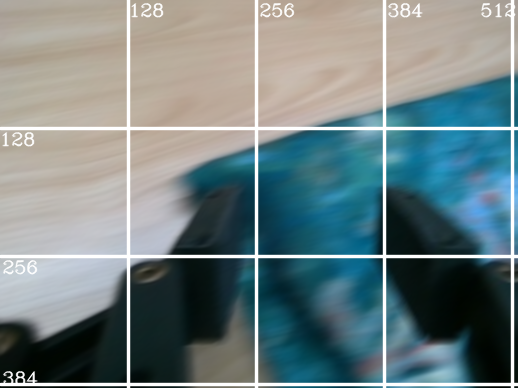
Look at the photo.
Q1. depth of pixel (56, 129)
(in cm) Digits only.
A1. 15.3

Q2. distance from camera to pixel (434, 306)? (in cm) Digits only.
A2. 7.3

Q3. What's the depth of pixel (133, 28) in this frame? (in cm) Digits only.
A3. 19.3

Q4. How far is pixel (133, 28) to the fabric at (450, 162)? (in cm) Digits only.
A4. 18.2

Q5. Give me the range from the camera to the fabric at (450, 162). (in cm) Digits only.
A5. 17.3

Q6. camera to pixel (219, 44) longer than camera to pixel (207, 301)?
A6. Yes

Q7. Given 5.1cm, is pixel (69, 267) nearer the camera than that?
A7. No

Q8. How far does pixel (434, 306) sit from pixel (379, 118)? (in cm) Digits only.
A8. 12.0

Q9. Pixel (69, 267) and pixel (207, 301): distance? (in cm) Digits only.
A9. 7.6

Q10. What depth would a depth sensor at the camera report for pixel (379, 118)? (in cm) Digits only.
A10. 17.3

